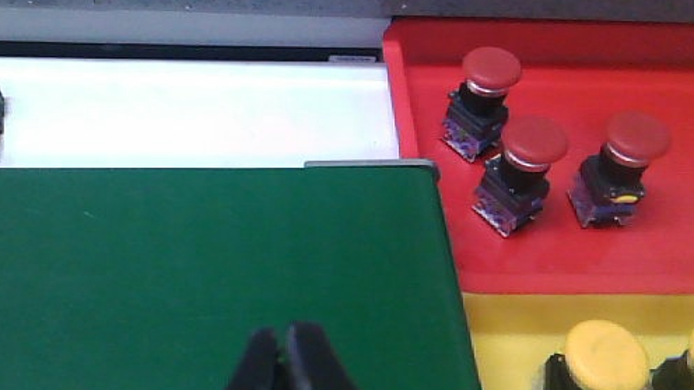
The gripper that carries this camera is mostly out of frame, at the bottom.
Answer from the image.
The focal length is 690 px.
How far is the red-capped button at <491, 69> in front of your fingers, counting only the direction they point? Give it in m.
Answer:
0.346 m
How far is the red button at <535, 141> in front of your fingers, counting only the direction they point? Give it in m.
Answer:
0.290 m
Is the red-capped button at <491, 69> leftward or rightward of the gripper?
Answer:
right
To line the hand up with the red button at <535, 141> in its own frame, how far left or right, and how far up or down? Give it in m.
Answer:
right: 0.142 m / down: 0.043 m
